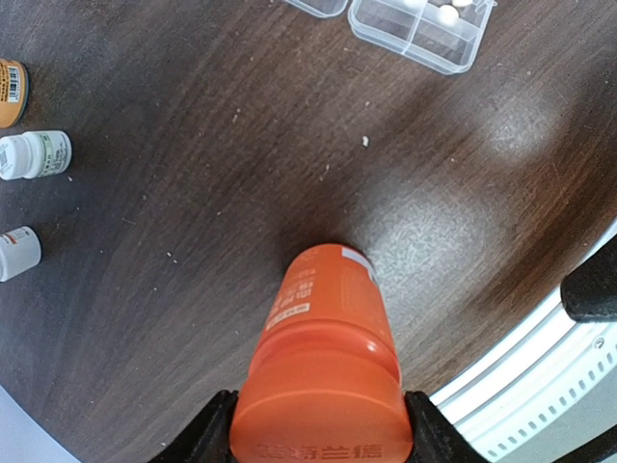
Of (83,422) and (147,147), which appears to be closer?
(147,147)

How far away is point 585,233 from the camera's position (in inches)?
6.43

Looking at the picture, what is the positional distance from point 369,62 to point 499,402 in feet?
0.821

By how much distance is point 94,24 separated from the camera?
0.145 meters

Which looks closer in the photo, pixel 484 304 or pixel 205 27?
pixel 205 27

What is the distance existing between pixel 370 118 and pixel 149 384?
24.9 centimetres

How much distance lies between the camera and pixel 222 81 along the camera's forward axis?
0.511ft

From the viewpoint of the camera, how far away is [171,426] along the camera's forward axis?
235 mm

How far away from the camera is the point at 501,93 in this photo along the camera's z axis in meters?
0.146

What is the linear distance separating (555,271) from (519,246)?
0.125 ft

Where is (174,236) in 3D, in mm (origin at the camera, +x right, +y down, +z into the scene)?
(-85, -3, 183)

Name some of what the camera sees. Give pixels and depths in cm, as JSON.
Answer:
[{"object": "upright orange bottle", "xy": [323, 328], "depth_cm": 9.3}]

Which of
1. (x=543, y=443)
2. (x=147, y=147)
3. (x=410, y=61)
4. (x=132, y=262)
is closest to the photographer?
(x=410, y=61)

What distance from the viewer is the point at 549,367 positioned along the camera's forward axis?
0.191 metres

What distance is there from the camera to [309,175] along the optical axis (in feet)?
0.550

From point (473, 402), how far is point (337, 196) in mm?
182

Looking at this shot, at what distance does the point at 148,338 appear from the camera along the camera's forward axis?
20.7 centimetres

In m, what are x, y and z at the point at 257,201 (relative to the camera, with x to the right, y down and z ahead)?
(-0.032, -0.022, 0.173)
